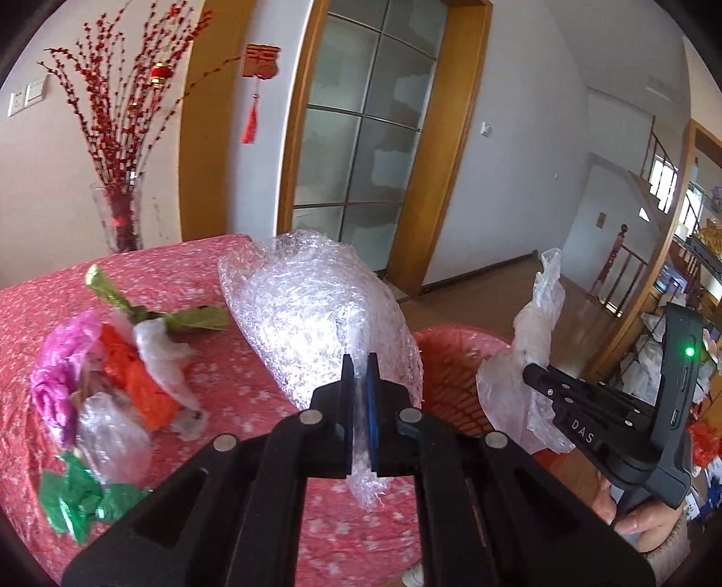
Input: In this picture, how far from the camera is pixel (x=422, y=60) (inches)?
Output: 45.8 in
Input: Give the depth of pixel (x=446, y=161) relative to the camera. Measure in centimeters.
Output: 140.5 cm
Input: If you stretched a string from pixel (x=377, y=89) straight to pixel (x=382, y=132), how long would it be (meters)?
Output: 0.264 m
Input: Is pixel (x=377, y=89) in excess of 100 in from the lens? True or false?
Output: false
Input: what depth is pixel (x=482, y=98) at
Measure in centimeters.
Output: 122.2 cm
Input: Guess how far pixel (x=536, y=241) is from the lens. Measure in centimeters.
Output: 312.7 cm
